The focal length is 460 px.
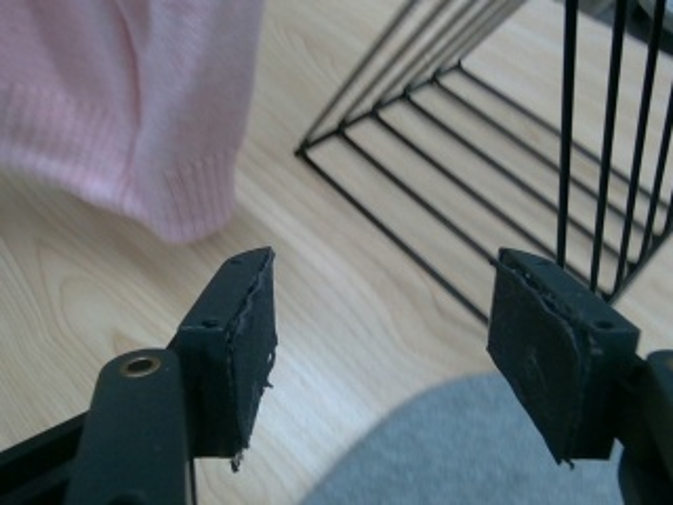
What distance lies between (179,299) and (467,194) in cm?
17.7

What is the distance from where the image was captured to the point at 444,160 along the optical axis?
11.57 inches

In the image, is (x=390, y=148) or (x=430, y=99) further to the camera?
(x=430, y=99)

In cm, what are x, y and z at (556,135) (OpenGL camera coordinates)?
(15.5, 8.3, -31.9)

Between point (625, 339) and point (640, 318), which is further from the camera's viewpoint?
point (640, 318)

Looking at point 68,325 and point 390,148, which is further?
point 390,148

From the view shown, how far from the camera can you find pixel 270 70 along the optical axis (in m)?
0.33

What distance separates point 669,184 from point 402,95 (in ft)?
0.62

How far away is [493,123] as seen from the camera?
31.9 cm

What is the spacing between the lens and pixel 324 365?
213mm

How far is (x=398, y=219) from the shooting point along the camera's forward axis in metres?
0.27

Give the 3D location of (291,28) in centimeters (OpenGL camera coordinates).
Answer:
(-3.6, 17.9, -36.4)

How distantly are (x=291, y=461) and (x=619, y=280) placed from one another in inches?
7.78

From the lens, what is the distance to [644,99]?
8.69 inches

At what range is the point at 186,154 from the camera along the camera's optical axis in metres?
0.20

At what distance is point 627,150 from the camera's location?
0.32 meters

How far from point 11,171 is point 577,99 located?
38.4cm

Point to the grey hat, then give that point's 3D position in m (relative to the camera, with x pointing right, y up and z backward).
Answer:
(446, 447), at (0.046, -0.082, -0.191)
